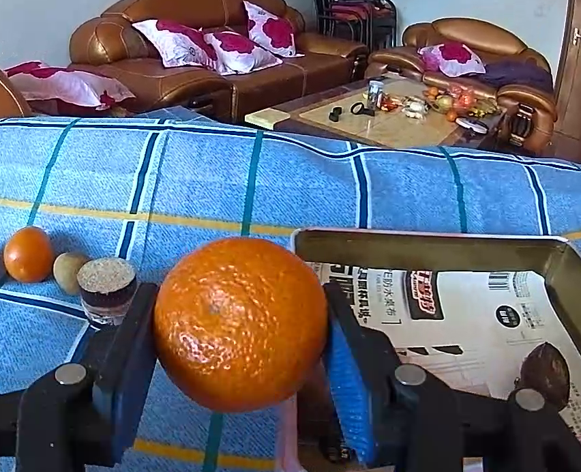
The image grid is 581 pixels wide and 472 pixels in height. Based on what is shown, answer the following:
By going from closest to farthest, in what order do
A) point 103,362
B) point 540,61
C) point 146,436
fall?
point 103,362 → point 146,436 → point 540,61

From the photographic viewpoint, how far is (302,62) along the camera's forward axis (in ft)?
8.710

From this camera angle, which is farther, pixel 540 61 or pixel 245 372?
pixel 540 61

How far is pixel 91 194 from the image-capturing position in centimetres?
27.6

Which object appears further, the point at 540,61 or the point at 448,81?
the point at 540,61

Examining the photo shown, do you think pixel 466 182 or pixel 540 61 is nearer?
pixel 466 182

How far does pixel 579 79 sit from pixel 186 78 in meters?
3.549

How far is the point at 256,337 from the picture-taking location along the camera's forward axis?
93mm

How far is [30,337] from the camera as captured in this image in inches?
7.77

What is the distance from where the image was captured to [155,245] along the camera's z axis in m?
0.267

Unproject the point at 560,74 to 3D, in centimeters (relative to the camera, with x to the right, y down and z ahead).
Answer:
(260.6, -138.8, 314.5)

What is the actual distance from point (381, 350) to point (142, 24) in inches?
94.90

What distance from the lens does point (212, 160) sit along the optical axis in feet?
0.959

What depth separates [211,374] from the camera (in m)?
0.092

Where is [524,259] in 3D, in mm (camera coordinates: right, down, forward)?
(165, 21, 263)

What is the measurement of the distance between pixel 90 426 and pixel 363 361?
5.7 cm

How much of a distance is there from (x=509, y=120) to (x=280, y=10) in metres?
1.974

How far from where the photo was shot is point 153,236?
0.881 ft

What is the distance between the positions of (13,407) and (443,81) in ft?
9.987

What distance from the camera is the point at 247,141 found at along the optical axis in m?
0.304

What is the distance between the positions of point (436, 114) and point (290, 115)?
67.4 cm

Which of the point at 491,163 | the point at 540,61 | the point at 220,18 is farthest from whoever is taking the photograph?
the point at 540,61

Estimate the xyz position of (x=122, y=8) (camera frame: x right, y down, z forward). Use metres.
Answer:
(-0.983, -1.349, 2.089)
